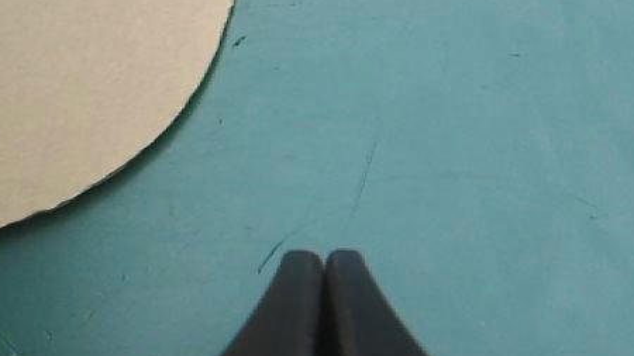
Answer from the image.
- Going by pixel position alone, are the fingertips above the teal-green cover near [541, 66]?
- Nope.
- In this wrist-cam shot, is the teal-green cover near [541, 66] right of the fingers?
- Yep
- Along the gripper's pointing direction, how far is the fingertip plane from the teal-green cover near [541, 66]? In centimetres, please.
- 14.3 cm.
